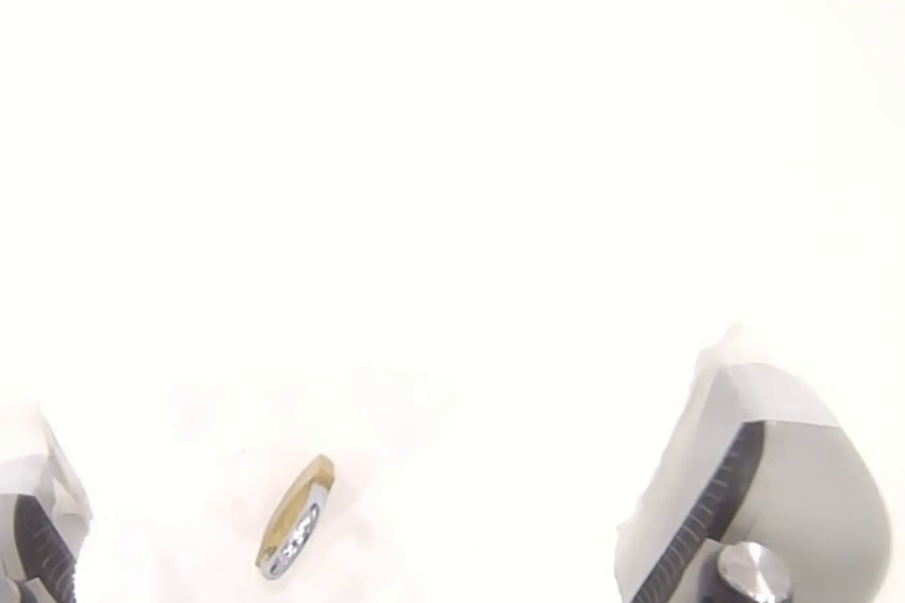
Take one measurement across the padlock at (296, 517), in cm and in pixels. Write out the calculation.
Actual size ≈ 5.5 cm
Endpoints: (263, 574), (330, 459)
Apparent size = √((330 - 263)² + (574 - 459)²) = 133 px
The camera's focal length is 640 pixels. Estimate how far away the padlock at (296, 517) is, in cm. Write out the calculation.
Distance from the camera = focal length × actual size / apparent size = 640 × 5.5 / 133 = 26.5 cm
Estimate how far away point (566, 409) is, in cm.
28.4
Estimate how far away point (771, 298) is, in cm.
29.1
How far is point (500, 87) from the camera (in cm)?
27.6
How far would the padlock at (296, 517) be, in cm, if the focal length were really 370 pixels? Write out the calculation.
Distance from the camera = focal length × actual size / apparent size = 370 × 5.5 / 133 = 15.3 cm
